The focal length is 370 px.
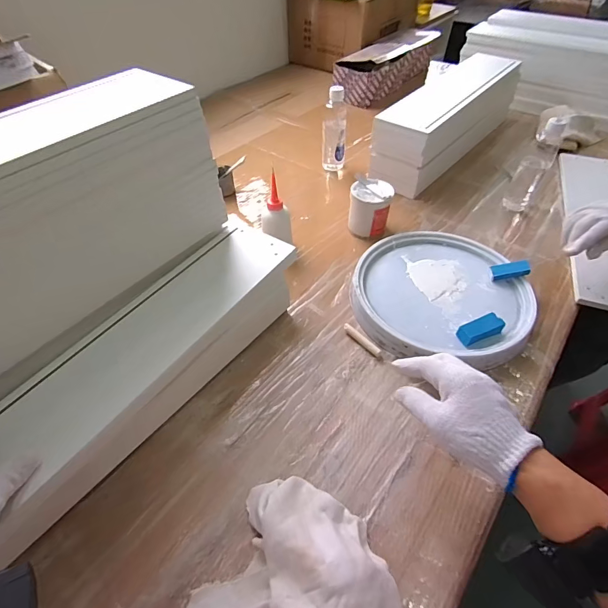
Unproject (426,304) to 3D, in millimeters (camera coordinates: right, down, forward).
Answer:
(209, 2, 649)

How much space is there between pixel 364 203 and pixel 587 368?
60.2 cm

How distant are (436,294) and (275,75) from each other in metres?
1.32

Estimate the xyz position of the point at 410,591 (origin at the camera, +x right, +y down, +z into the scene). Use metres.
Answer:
(0.112, 0.304, 0.393)

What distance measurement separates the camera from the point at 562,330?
0.64 meters

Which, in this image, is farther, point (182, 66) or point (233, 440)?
point (182, 66)

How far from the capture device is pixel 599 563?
288 millimetres

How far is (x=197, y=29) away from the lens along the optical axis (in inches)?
50.40

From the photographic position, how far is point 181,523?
0.43 metres

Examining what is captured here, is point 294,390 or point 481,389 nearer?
point 481,389

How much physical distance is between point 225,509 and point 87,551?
0.16m

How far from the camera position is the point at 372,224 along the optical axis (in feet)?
2.51

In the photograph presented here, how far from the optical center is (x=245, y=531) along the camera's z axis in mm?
431

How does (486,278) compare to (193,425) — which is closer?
(193,425)

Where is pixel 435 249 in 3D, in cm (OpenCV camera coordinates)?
(25.4, -10.6, 73.7)

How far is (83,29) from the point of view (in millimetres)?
1027

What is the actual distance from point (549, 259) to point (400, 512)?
58.5cm

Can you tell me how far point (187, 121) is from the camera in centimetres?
51.5

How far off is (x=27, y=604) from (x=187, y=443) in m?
0.24

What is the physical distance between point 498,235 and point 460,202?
0.457 feet

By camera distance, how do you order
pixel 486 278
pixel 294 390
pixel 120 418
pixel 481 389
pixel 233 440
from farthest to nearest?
pixel 486 278
pixel 294 390
pixel 233 440
pixel 120 418
pixel 481 389

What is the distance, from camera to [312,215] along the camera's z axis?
903 mm

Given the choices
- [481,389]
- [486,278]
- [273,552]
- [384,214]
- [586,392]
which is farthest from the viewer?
[586,392]
